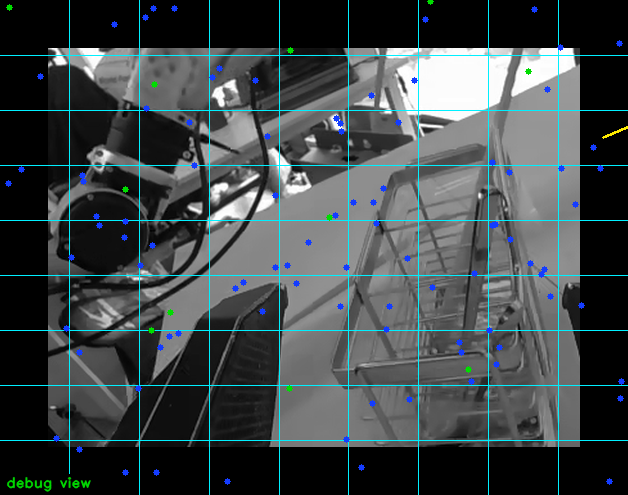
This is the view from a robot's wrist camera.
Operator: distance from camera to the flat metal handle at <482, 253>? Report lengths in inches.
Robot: 8.8 in.
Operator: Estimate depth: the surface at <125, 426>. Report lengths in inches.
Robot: 2.4 in.
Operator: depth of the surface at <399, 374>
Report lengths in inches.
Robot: 8.3 in.
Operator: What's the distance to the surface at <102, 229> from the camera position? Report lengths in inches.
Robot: 15.1 in.
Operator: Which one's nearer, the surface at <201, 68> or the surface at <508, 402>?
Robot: The surface at <508, 402>.
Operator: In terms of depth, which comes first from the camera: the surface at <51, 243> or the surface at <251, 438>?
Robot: The surface at <251, 438>.
